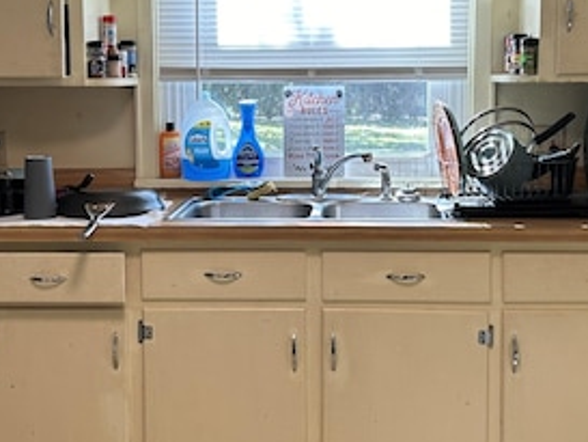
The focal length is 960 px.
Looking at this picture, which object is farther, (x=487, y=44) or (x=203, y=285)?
(x=487, y=44)

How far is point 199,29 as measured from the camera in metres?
3.06

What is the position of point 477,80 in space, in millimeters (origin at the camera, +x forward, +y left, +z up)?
(3024, -584, 448)

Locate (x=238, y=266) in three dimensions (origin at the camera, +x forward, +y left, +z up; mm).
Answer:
(2479, 144, -114)

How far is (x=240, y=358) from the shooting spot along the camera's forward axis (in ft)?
8.25

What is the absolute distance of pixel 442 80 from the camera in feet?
10.0

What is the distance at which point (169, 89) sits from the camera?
3094 millimetres

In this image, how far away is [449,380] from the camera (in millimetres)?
2503

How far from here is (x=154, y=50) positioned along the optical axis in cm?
305

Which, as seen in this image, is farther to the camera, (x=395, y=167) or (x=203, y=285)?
(x=395, y=167)

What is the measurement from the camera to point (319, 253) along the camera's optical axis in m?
2.47

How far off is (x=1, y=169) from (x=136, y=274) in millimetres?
836

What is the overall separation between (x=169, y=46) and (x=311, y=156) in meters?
0.58

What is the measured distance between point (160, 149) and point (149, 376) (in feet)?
2.73

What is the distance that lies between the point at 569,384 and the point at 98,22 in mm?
1705

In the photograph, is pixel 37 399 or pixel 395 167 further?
pixel 395 167

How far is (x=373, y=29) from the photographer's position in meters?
3.05

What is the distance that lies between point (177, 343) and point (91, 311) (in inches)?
9.4

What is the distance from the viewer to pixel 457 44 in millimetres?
3036

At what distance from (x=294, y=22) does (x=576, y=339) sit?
1323 millimetres

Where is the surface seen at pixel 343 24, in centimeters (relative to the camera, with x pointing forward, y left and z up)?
(305, -16, 63)
